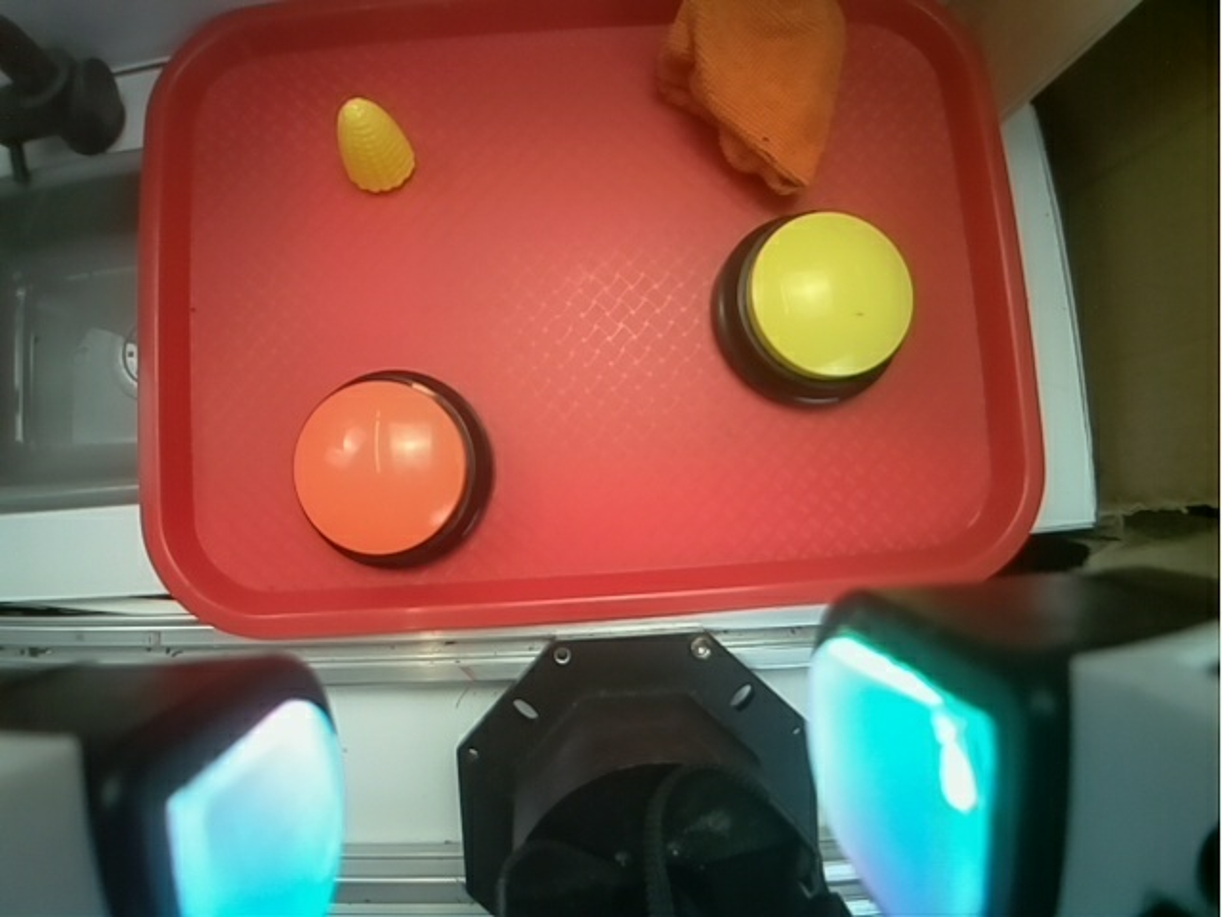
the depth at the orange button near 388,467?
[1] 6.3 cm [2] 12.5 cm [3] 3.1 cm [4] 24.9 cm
4
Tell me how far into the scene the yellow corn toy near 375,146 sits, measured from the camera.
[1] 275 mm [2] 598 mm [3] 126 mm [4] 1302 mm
1
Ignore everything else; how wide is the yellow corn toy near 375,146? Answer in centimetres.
3.0 cm
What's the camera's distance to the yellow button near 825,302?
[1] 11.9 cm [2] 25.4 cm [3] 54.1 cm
2
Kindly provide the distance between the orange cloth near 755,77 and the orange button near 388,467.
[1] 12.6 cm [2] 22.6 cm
2
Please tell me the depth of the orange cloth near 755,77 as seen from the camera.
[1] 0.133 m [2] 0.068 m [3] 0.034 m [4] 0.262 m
4
